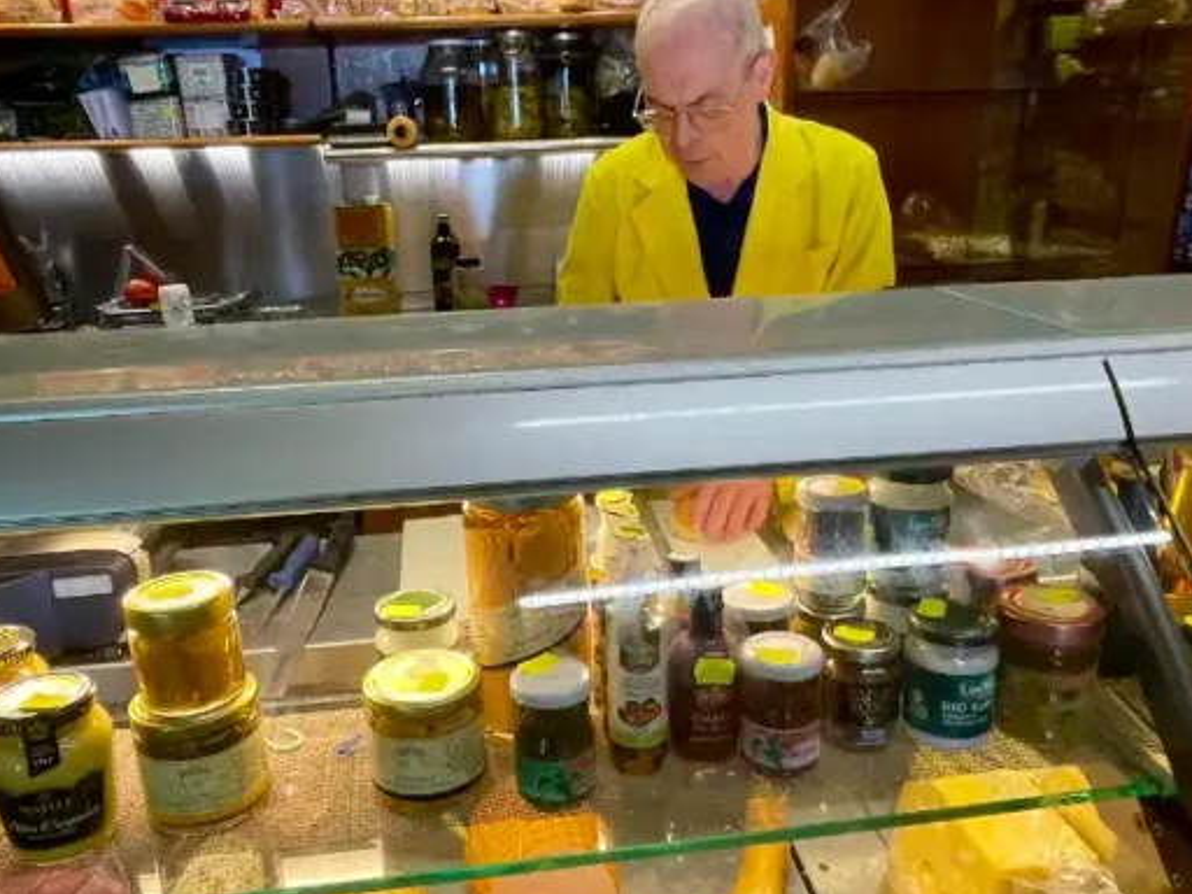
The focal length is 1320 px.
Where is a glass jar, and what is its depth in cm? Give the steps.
Pixel: (52, 767)
Edge pixels: (38, 673), (66, 862)
Size in the image = sqrt((66 - 38)**2 + (862 - 673)**2) = 191 px
Real size ~ 10.1 cm
Depth = focal length * real size / size in the image = 1320 * 10.1 / 191 = 69.8 cm
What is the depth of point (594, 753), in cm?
76.1
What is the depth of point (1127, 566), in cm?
74.8
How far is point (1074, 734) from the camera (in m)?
0.77
